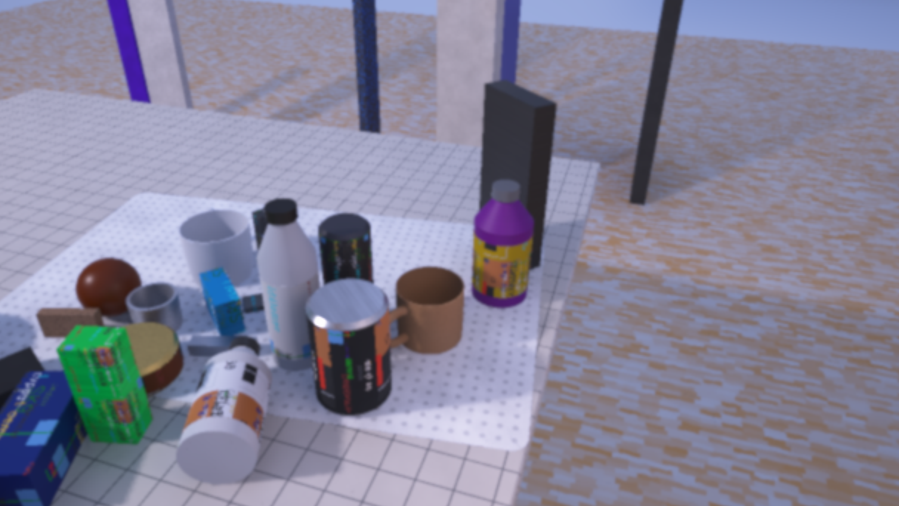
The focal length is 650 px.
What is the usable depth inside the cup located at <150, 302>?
about 37 mm
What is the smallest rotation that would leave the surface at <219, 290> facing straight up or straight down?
about 1°
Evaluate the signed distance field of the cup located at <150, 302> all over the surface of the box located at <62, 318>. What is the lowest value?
about 30 mm
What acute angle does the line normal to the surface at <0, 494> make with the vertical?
about 90°
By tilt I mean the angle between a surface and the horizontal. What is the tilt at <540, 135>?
about 90°
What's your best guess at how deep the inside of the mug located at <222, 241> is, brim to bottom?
about 65 mm
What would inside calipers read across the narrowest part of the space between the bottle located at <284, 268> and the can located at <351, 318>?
about 19 mm
